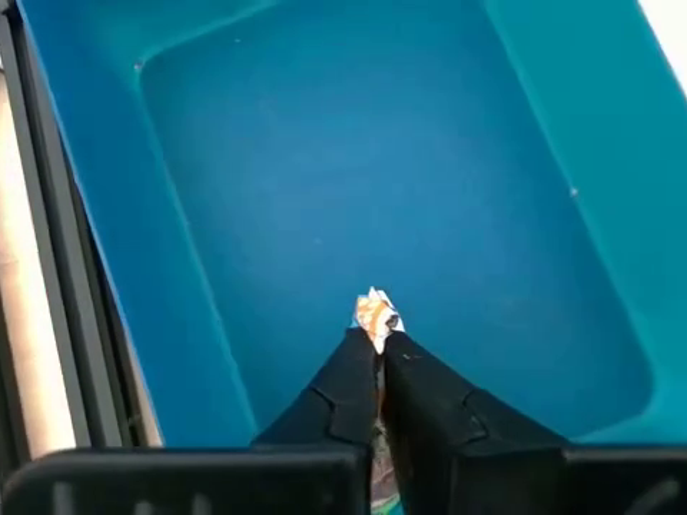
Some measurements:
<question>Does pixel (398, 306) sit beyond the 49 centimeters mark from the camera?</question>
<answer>no</answer>
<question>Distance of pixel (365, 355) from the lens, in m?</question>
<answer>0.090 meters</answer>
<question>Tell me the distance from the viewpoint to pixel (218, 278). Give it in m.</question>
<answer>0.216 meters</answer>
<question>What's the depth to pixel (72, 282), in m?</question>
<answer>0.205 meters</answer>
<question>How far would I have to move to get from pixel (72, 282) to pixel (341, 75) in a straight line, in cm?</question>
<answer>15.9 centimeters</answer>
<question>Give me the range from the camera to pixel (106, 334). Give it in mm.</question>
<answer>203 millimeters</answer>
